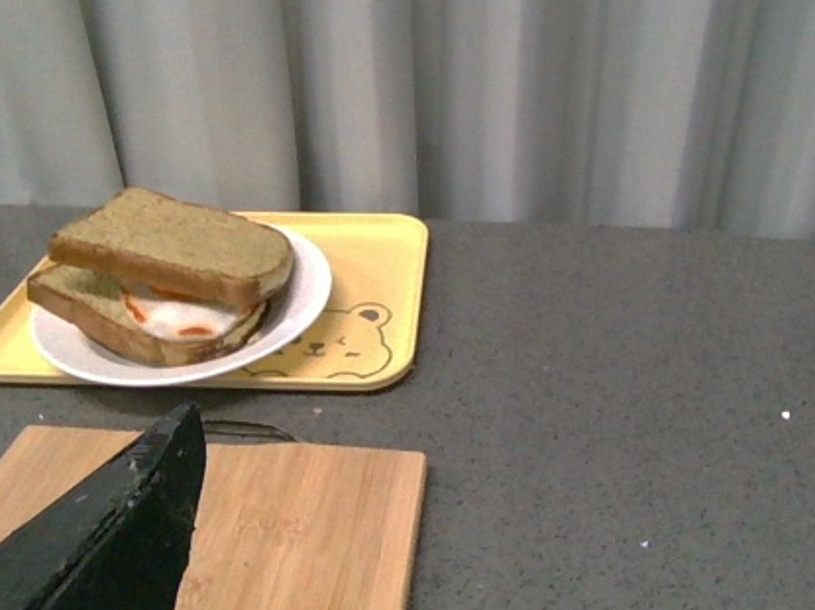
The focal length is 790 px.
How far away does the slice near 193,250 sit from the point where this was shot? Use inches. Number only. 20.3
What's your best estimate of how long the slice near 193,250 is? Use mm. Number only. 147
